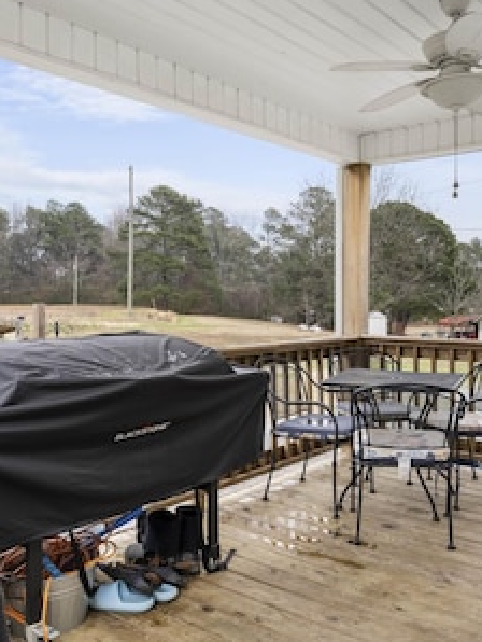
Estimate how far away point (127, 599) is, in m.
2.80
